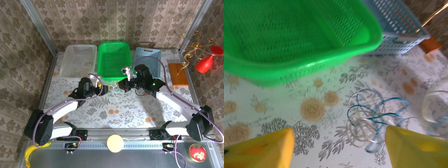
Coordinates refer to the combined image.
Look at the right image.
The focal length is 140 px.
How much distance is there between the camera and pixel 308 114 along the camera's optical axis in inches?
8.66

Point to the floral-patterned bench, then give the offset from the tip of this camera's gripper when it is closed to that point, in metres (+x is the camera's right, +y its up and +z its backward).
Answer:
(276, 112), offset (-0.093, -0.008, -0.110)

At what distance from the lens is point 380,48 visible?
34.3 centimetres

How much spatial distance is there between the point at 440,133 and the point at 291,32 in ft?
1.34

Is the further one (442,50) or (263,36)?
(442,50)

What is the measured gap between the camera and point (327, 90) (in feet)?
0.84

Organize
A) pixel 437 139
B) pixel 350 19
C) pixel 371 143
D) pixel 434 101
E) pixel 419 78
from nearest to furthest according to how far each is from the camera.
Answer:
pixel 437 139 → pixel 371 143 → pixel 350 19 → pixel 434 101 → pixel 419 78

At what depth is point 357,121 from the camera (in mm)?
249

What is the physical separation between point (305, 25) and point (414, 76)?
329 millimetres

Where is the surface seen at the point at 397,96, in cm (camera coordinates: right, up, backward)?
(14.2, -2.8, -32.3)

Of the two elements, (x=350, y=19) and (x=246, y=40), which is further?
(x=350, y=19)

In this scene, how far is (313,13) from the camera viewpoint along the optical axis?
13.53 inches

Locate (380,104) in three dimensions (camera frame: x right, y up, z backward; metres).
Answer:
(0.092, -0.043, -0.290)

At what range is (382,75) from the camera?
34.0 cm

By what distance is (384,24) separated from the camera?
0.47 m

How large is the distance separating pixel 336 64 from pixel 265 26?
161 mm

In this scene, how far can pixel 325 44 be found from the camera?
0.31 meters

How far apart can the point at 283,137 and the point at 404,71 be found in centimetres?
38.3
